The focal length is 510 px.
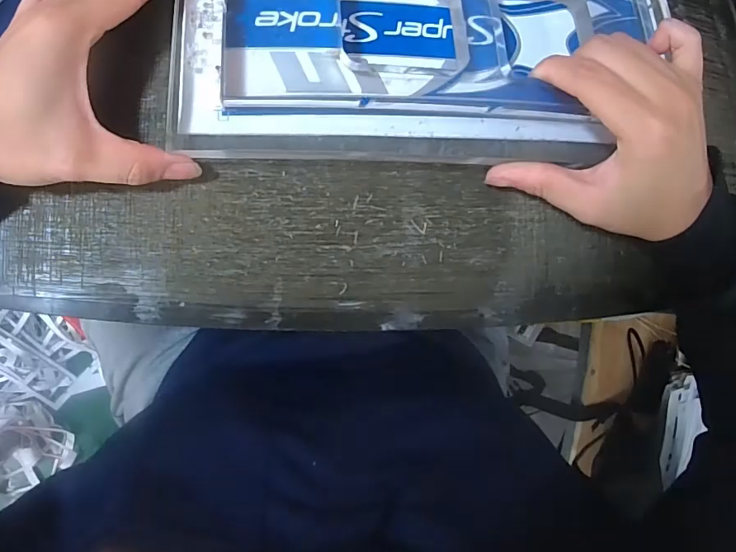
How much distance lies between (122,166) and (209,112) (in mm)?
52

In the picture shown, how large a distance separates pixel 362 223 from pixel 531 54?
0.15m

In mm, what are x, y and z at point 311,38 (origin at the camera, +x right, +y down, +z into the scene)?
(-25, -120, 238)

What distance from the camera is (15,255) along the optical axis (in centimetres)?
21.4

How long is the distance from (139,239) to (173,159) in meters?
0.05

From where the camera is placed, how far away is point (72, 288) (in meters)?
0.22

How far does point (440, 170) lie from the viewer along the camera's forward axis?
10.41 inches

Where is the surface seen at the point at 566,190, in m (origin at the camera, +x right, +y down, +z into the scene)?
(0.105, -0.040, 0.248)

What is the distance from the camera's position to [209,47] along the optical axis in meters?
0.23

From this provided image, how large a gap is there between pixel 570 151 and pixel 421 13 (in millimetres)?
113

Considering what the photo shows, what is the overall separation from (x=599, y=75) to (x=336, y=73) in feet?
0.44

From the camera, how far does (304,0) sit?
0.24 meters

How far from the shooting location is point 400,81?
24.8 centimetres

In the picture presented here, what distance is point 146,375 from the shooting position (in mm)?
526

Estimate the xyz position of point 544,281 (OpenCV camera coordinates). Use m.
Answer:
(0.102, 0.006, 0.280)

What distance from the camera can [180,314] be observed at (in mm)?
236

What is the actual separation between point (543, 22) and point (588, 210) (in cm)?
12.0

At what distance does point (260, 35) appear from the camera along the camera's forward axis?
0.757 feet
